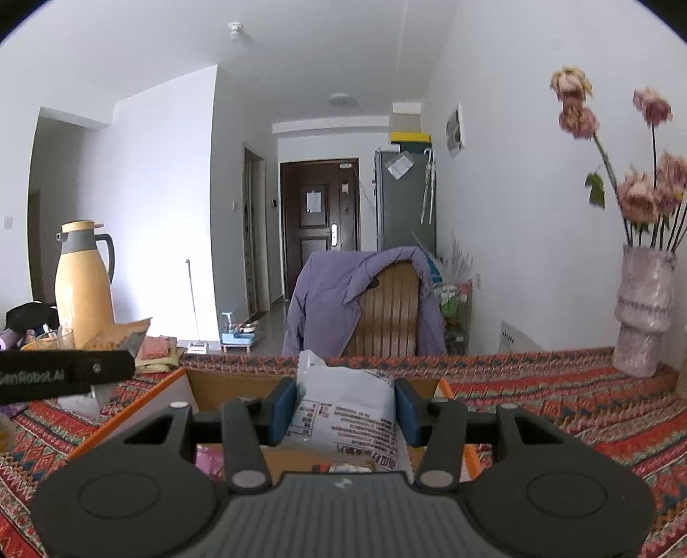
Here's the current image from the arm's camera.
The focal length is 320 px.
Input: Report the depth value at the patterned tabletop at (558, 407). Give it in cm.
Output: 36.6 cm
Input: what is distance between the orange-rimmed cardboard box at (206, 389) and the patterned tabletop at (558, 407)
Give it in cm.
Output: 49.1 cm
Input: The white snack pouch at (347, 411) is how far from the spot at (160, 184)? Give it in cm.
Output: 312.5 cm
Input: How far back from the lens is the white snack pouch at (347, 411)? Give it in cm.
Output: 11.5 cm
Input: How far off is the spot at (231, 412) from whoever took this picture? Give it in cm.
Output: 8.5 cm
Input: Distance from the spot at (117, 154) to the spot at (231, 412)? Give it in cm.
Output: 362.4 cm
